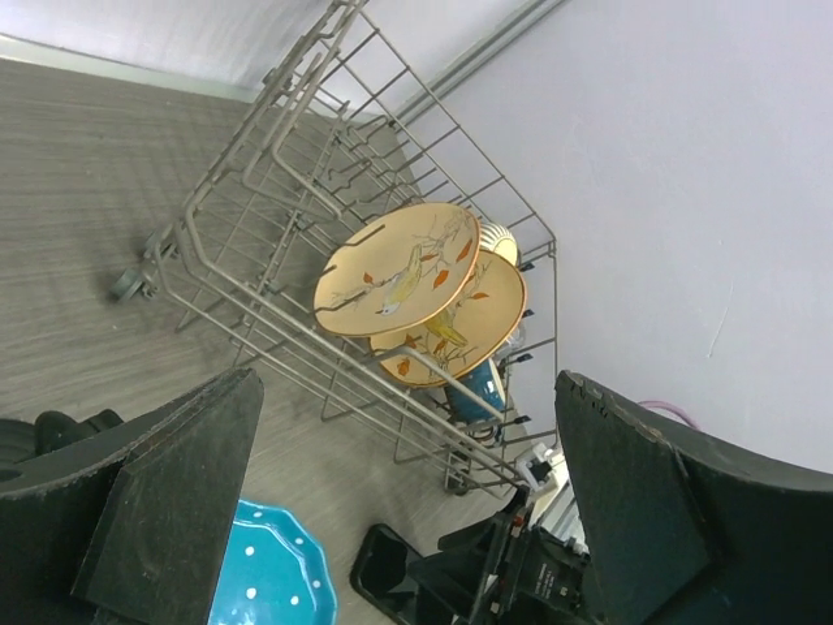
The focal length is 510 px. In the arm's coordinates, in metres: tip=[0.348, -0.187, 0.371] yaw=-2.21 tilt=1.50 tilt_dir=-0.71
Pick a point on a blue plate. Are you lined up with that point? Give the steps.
Blue plate: at (276, 582)
Going straight down, the gripper lands at: (47, 541)
Error right in the image ≈ 0.183 m
Error up in the image ≈ -0.013 m
Image right, in the arm's axes = (cos(yaw), sin(yaw)) = (cos(-2.21), sin(-2.21)) = (-0.597, -0.803)
Image up, in the arm's axes = (-sin(yaw), cos(yaw)) = (0.803, -0.597)
Move = error right × image right + error up × image up = 0.183 × (-0.597, -0.803) + (-0.013) × (0.803, -0.597) = (-0.120, -0.139) m
Target = tip + move = (0.348, -0.187) + (-0.120, -0.139) = (0.228, -0.326) m
Length of the move = √((-0.120)² + (-0.139)²) = 0.184 m
Lined up (within 0.02 m)? 0.184 ≥ 0.02, so no
